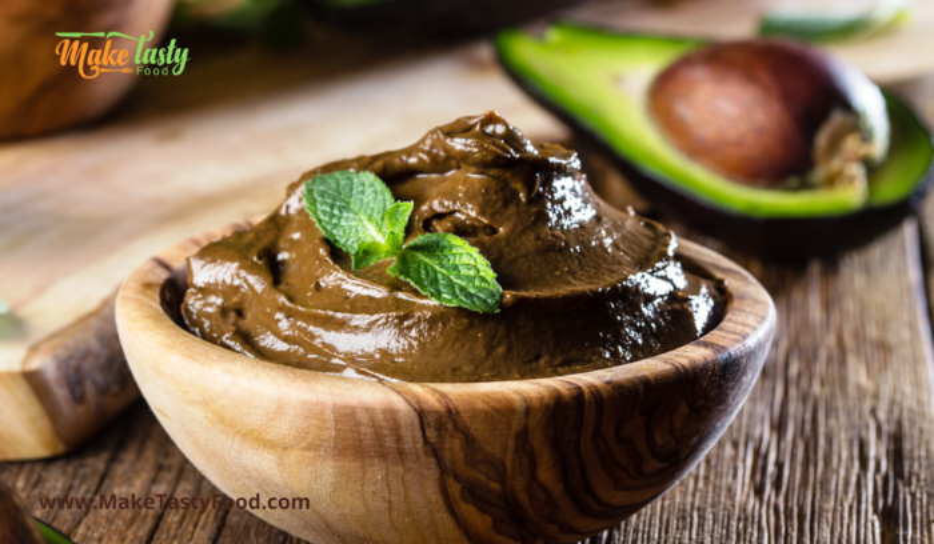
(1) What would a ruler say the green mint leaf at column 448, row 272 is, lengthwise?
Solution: 17 millimetres
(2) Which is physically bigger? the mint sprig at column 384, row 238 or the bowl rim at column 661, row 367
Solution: the bowl rim
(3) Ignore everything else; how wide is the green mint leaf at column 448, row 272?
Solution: 10 millimetres
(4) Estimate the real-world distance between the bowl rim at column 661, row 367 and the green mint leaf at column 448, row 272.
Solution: 35 millimetres
